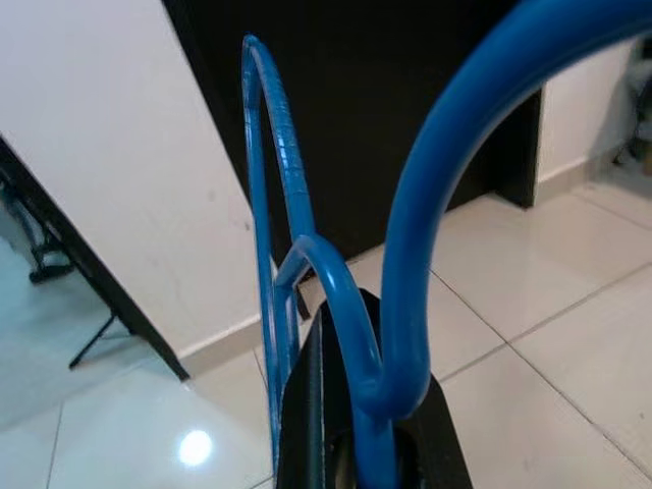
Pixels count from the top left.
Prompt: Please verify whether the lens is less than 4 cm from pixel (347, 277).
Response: no

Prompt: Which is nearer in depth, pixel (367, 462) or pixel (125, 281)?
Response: pixel (367, 462)

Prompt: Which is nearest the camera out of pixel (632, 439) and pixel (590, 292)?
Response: pixel (632, 439)

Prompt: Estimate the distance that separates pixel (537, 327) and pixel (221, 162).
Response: about 85.4 cm

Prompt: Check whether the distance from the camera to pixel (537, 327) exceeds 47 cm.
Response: yes

